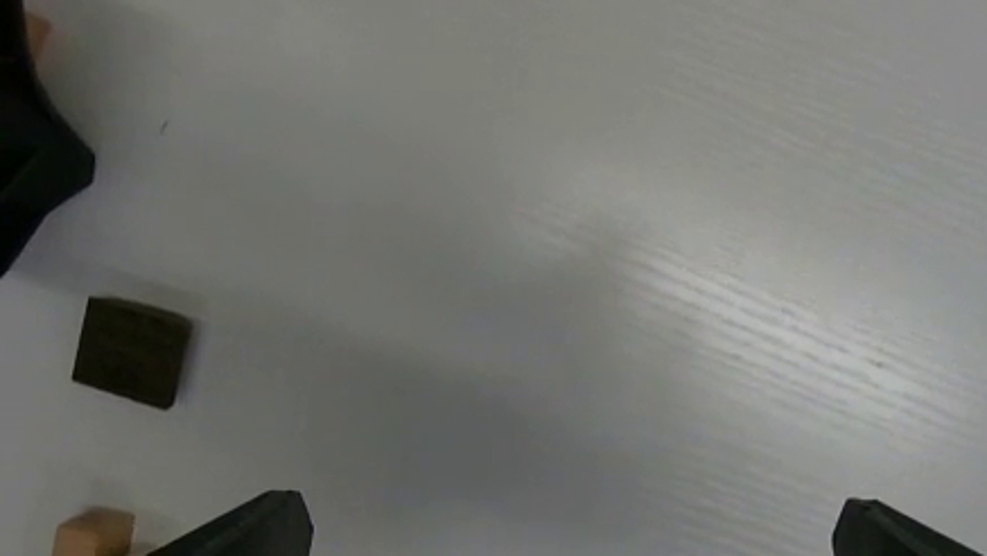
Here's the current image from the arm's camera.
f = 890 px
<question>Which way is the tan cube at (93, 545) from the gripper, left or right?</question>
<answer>Left.</answer>
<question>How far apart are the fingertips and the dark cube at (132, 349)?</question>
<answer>20.5 centimeters.</answer>
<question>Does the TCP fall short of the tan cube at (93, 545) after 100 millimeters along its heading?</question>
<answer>No.</answer>
